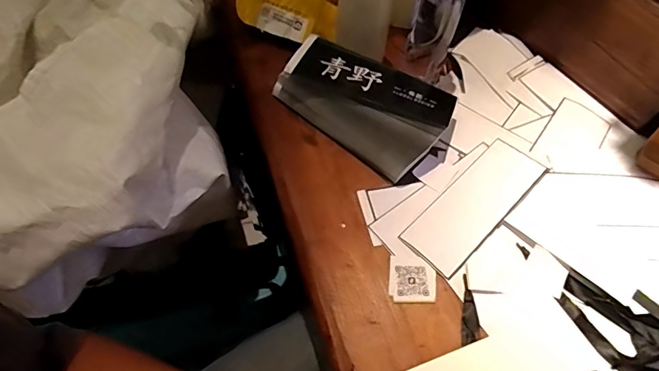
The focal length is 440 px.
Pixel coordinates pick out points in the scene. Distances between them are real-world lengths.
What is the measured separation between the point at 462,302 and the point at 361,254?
11.7 centimetres

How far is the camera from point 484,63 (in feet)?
2.10

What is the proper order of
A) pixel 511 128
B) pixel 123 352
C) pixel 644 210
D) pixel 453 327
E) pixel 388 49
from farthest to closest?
pixel 388 49 > pixel 511 128 > pixel 644 210 > pixel 453 327 > pixel 123 352

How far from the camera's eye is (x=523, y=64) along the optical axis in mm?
646

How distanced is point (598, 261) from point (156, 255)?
0.64 metres

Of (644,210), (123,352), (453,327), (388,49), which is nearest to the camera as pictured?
(123,352)

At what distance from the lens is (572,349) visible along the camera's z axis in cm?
42.9

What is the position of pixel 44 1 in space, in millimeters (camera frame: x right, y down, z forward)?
(-327, -212, 503)

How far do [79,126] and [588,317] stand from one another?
55.8 centimetres

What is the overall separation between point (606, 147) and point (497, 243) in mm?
230

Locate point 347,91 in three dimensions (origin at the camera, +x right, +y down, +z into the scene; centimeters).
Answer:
(2.2, -11.6, 54.0)

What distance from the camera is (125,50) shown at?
47.1 centimetres

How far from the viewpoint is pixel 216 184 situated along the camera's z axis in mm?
550

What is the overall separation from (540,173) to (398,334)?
0.27m

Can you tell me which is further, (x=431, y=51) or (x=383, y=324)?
(x=431, y=51)

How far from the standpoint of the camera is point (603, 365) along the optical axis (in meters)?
0.43

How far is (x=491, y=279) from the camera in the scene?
47.1cm

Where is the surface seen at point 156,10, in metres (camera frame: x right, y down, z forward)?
(-0.195, -0.197, 0.494)

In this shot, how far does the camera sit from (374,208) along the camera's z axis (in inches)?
20.50

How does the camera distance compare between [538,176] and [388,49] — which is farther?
[388,49]

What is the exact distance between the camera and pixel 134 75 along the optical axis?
462mm

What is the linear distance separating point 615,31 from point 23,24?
0.73 m
